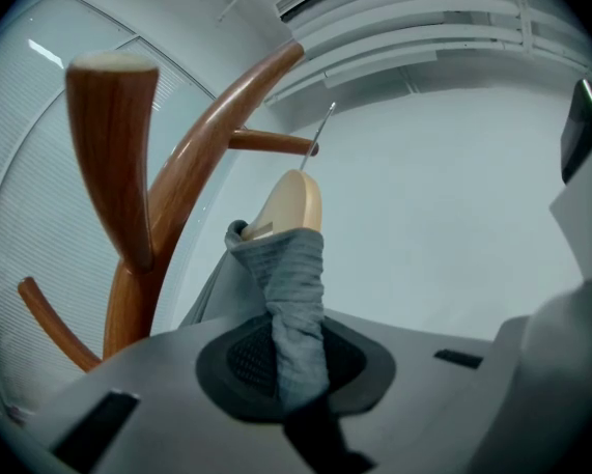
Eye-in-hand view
[request] Check whether the camera can see a grey garment. Answer yes or no.
[reply] Yes
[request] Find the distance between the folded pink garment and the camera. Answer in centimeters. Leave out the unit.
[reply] Folded pink garment not visible
